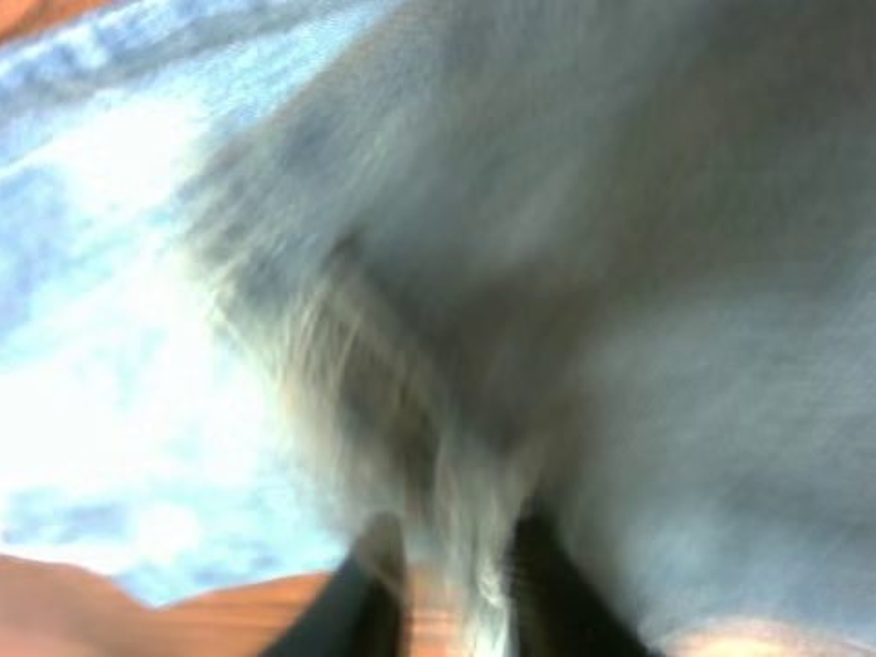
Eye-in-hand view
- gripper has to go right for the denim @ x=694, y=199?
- Yes
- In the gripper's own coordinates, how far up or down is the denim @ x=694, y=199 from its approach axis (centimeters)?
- 4 cm up
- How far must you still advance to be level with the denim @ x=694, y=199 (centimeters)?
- Roughly 6 cm
